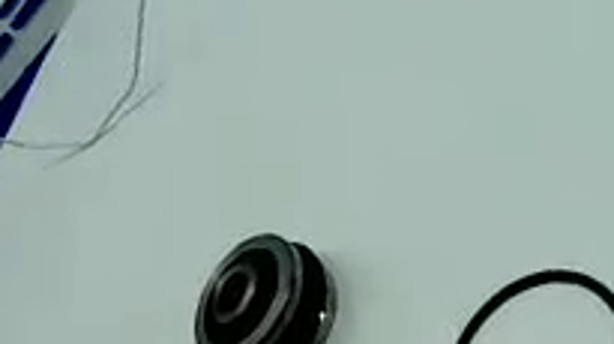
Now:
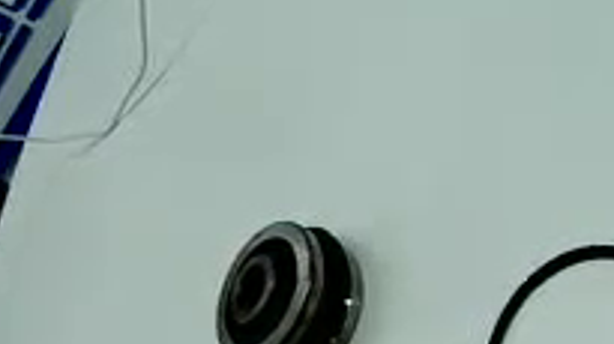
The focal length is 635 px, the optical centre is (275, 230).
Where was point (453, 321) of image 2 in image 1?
[419, 333]
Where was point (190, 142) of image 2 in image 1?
[174, 158]
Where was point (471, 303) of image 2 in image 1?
[437, 317]
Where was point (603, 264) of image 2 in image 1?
[561, 287]
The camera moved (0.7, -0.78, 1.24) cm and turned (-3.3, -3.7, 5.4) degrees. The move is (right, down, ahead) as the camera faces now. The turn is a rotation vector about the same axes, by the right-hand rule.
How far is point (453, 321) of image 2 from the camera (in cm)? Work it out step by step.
Match in image 1: (419, 333)
Lens distortion: too large to triangulate
Depth by eye ≈ 13.9 cm
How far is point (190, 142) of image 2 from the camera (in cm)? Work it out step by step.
Match in image 1: (174, 158)
Lens distortion: small
Without the rotation = (174, 158) rotated by (3.3, 3.7, -5.4) degrees = (207, 129)
Shift in x = 207 - 190 = 17 px
Pixels from centre = 207 - 275 = -68 px
Depth = (focal length × move right - pixels from centre × move ahead) / shift = (635 × 0.7 - (-68) × 1.24) / 17 = (444.5 - (-84.32)) / 17 = 528.82 / 17 = 31.1 cm
